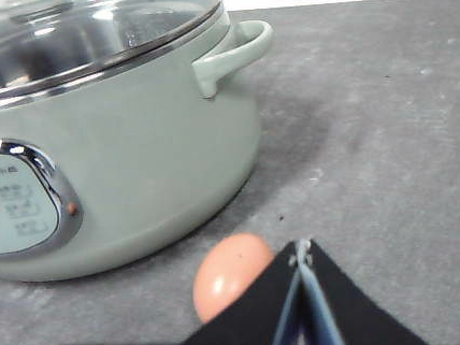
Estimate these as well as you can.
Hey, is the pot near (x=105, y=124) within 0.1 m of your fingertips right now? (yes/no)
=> No.
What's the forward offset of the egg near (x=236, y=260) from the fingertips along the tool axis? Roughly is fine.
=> 11 cm.
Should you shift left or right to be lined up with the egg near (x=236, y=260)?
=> Left.
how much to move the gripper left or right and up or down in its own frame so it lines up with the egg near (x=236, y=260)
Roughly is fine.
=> 3 cm left; 7 cm down.
